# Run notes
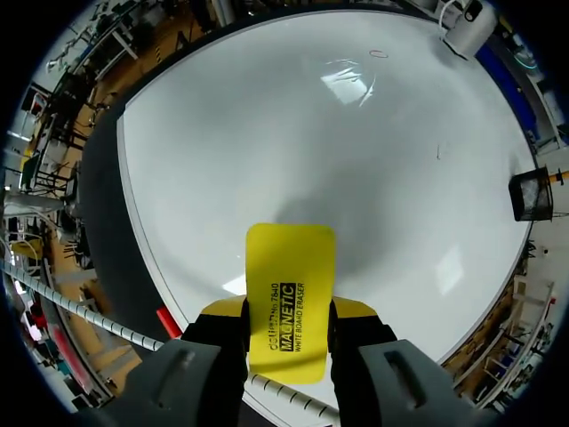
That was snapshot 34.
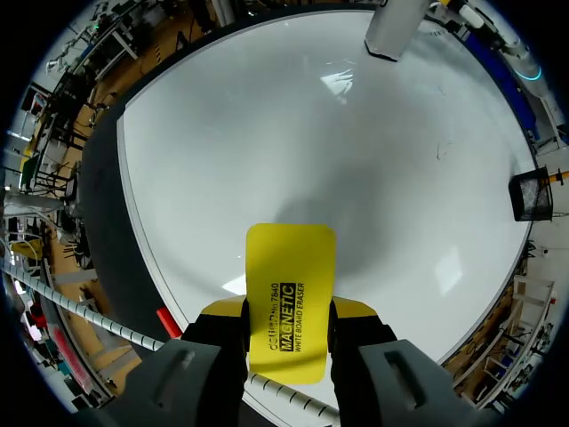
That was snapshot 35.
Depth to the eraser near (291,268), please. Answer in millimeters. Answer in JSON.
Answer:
{"estimate_mm": 92}
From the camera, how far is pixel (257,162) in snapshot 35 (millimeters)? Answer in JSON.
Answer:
{"estimate_mm": 160}
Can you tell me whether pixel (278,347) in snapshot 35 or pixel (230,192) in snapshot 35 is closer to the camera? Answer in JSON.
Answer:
{"estimate": "pixel (278,347) in snapshot 35"}
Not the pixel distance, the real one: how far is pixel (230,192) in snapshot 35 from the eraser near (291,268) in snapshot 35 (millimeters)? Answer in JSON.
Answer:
{"estimate_mm": 98}
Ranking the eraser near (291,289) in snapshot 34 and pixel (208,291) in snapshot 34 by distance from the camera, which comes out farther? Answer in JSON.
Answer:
{"estimate": "pixel (208,291) in snapshot 34"}
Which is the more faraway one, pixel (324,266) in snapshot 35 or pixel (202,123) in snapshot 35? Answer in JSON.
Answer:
{"estimate": "pixel (202,123) in snapshot 35"}
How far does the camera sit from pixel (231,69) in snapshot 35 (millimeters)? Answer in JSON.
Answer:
{"estimate_mm": 170}
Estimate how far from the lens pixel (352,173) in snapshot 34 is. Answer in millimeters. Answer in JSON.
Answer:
{"estimate_mm": 156}
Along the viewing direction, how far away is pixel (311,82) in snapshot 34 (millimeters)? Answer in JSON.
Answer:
{"estimate_mm": 164}
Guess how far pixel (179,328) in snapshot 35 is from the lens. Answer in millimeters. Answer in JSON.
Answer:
{"estimate_mm": 155}
